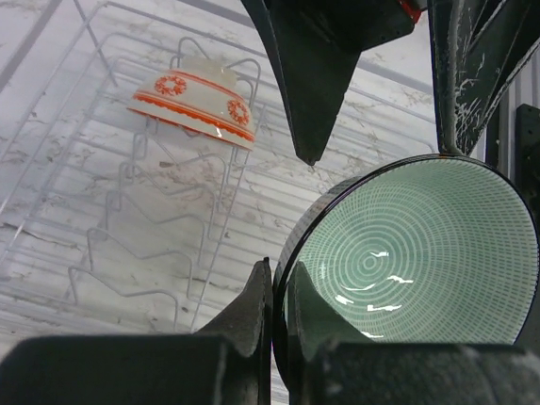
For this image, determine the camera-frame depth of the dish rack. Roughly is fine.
366 millimetres.
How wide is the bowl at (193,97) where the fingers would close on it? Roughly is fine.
83 millimetres.
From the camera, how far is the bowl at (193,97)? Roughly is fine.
281 millimetres.
